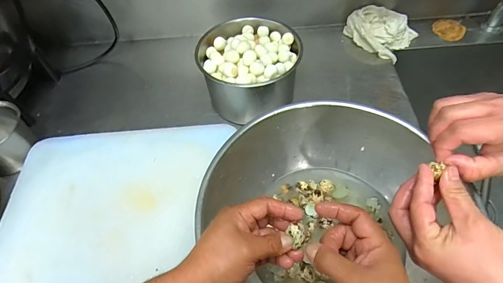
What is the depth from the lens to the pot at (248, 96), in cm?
63.2
